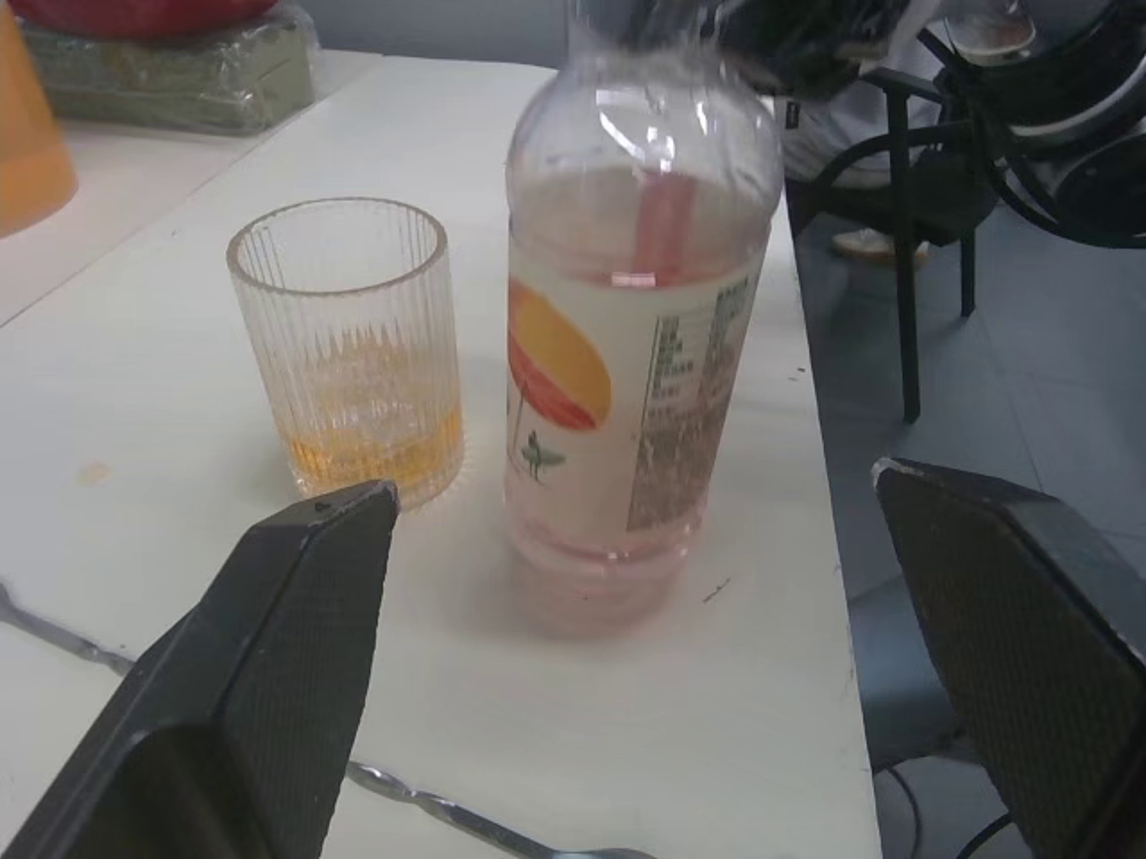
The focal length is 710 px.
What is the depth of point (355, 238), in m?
0.25
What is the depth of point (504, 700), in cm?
20.5
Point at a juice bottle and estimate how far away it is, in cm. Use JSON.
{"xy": [641, 169], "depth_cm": 14.6}
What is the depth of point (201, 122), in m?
0.51
